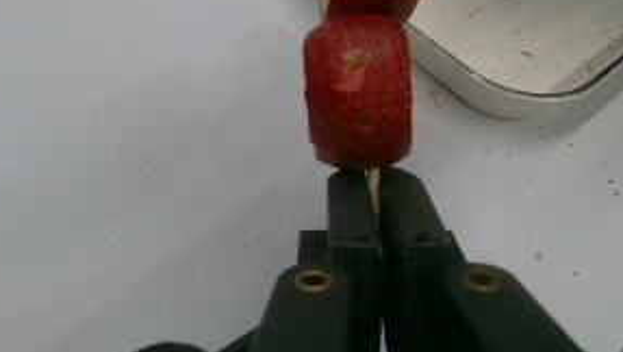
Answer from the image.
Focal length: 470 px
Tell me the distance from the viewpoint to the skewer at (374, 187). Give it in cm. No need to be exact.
9 cm

